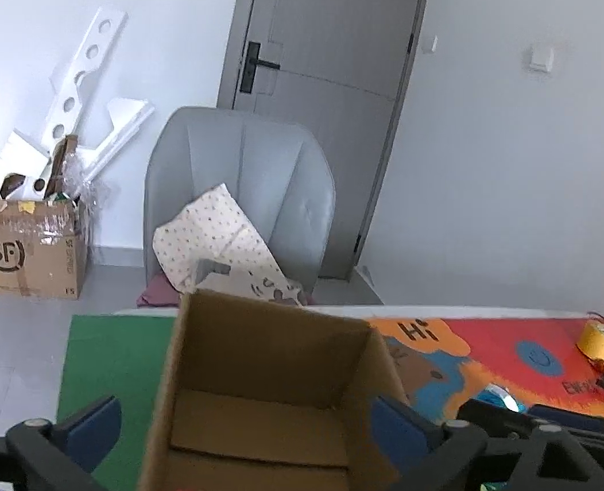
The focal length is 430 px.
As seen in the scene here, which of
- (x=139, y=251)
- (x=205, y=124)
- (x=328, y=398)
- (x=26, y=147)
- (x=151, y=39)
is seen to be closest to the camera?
(x=328, y=398)

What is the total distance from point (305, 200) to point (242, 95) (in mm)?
941

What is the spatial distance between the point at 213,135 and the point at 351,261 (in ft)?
4.819

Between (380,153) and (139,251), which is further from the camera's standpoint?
(380,153)

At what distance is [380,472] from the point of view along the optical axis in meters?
0.266

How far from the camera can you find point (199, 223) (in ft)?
3.240

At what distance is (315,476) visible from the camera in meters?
0.298

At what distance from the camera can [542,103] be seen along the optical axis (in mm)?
1236

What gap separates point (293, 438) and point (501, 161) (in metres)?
1.407

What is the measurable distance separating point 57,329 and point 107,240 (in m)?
0.553

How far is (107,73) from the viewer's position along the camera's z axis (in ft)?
5.125

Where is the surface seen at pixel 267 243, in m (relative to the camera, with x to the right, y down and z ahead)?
(-0.090, -0.005, 1.124)

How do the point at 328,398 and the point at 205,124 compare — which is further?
the point at 205,124

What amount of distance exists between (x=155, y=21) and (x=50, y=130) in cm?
62.9

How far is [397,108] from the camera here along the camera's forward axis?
2.059 m

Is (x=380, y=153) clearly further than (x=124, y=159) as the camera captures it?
Yes

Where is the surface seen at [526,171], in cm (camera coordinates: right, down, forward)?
(77.5, -27.0, 131.5)

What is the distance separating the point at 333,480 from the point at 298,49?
1.845 metres

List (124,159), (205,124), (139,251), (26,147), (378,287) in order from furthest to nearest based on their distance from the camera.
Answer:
1. (378,287)
2. (139,251)
3. (124,159)
4. (26,147)
5. (205,124)

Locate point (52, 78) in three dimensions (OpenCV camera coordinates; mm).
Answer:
(-999, -734, 1461)

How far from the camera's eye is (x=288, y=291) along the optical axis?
1.043 m

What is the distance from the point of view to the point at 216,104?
179.0 centimetres

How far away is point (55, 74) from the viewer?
4.792 feet
